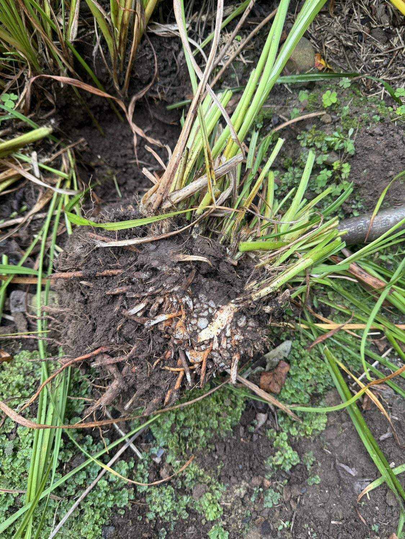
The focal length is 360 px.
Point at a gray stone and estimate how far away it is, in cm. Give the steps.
Location: (301, 57)
Endpoints: (295, 72), (309, 40)
Apparent span = √((309 − 295)² + (72 − 40)²) = 35 px
Physical span ≈ 4.0 cm
Distance = focal length × physical span ÷ apparent span = 360 × 4.0 ÷ 35 = 41.1 cm
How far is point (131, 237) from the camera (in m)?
0.341
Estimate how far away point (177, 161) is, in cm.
31.3
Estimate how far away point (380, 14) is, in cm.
40.2
